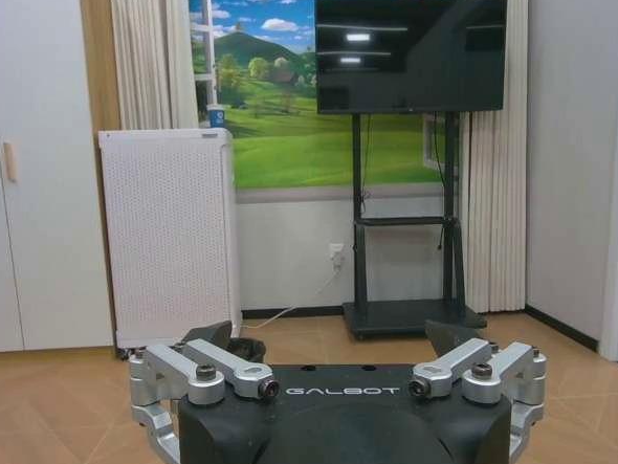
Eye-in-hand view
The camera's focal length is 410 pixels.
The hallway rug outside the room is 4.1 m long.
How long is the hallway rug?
The hallway rug is 4.1 m long.
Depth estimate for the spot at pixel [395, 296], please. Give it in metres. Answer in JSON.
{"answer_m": 2.48}
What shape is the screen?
A flat rectangle
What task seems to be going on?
No clear task is under way; the gripper is empty and facing a room.
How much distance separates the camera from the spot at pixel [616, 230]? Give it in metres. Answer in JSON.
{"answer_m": 1.71}
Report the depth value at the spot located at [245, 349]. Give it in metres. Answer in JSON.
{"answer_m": 1.46}
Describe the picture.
A black and silver gripper points into a room with a white perforated unit, a screen on a black stand, curtains and a landscape picture on the wall.
